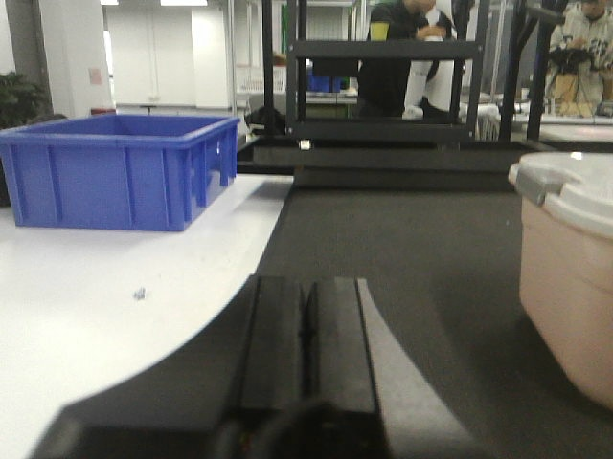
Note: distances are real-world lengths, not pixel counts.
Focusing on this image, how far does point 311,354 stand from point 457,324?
0.43m

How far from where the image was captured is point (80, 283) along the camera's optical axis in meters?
0.61

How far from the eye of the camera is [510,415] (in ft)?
1.12

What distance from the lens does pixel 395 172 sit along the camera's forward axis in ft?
3.46

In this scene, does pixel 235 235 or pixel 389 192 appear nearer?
pixel 235 235

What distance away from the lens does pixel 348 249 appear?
0.70 metres

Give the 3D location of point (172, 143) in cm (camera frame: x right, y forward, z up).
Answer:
(-19.6, 77.3, 10.6)

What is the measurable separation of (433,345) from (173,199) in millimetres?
487

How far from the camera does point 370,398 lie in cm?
7.3

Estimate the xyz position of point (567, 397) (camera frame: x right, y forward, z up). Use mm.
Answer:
(209, 362, -144)

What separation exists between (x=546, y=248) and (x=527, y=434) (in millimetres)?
156

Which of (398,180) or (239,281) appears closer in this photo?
(239,281)

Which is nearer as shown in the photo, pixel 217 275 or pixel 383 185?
pixel 217 275

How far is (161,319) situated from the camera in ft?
1.69

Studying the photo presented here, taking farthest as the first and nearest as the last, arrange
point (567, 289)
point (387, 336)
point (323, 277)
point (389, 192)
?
point (389, 192) > point (323, 277) > point (567, 289) > point (387, 336)

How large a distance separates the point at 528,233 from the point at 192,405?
466 mm

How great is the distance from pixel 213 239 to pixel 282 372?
69.1cm

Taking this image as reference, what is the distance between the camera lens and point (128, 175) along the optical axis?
2.485 feet

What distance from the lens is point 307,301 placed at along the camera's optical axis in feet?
0.35

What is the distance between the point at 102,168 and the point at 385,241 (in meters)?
0.46

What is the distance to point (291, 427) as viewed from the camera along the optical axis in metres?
0.07

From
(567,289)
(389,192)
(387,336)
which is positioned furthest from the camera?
(389,192)

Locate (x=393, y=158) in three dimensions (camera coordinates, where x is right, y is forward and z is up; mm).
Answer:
(226, 1071, 115)
